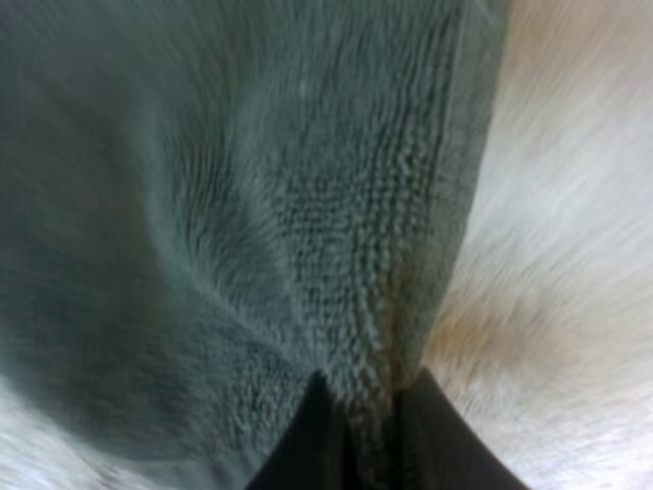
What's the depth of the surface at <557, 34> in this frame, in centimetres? 12.1 centimetres
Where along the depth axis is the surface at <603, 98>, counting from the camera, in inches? 5.0 inches
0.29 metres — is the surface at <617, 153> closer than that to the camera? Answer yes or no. yes
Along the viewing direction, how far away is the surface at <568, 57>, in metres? 0.123 metres
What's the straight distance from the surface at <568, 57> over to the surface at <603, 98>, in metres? 0.011 metres
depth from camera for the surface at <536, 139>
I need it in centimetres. 12.8 centimetres
